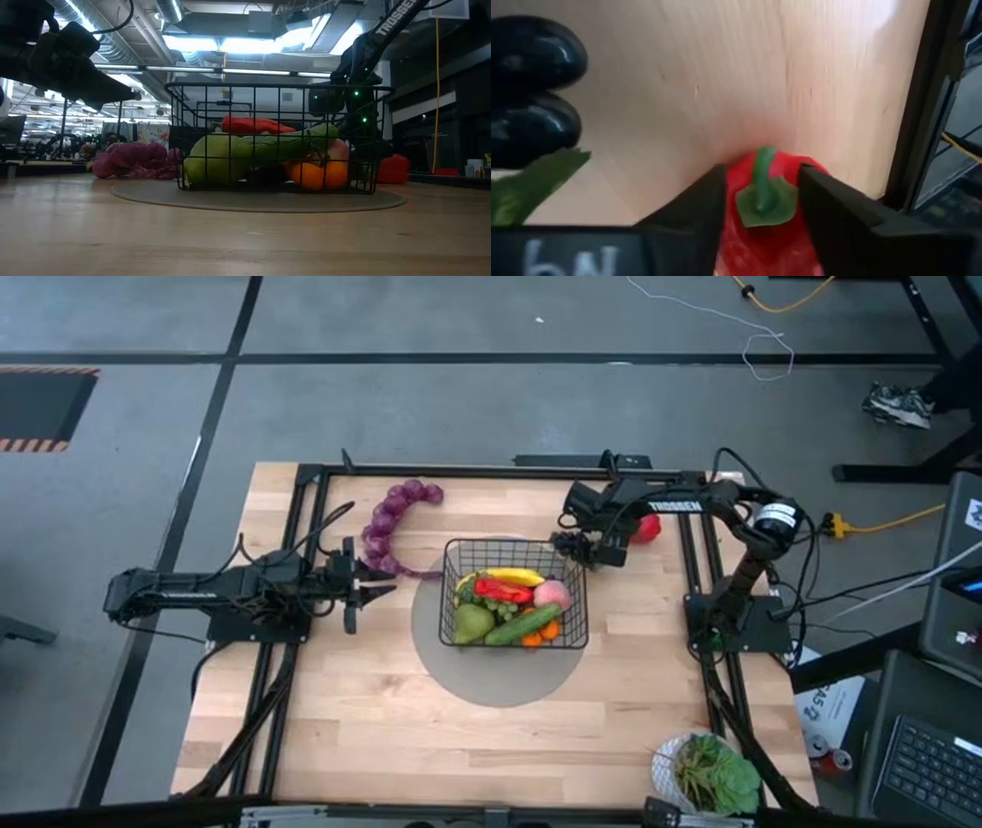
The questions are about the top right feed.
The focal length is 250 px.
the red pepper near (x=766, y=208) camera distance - 3.8 in
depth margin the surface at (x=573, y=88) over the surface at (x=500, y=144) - 1.2 in
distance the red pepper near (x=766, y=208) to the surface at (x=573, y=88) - 3.3 in
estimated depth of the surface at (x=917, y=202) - 9.6 in
